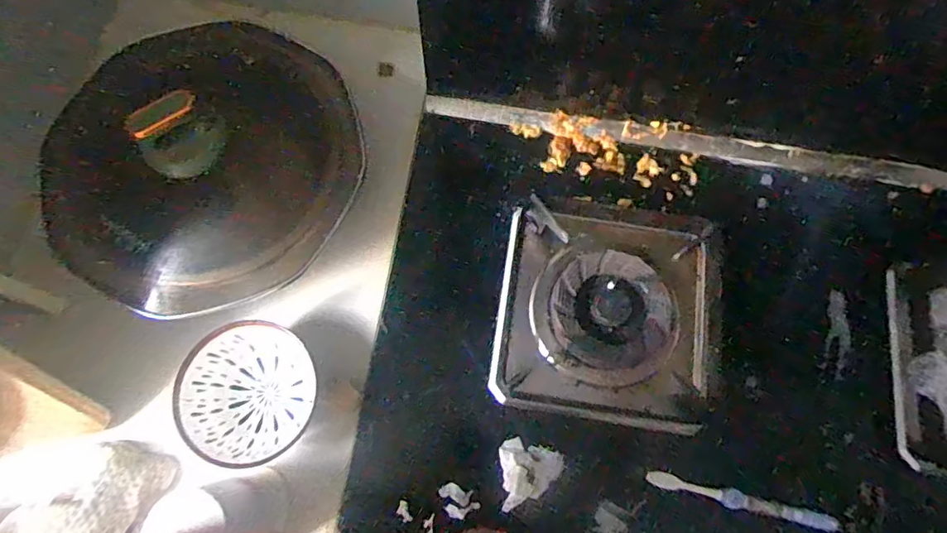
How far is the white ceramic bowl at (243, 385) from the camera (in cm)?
50.6
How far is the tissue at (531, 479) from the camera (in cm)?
51.2
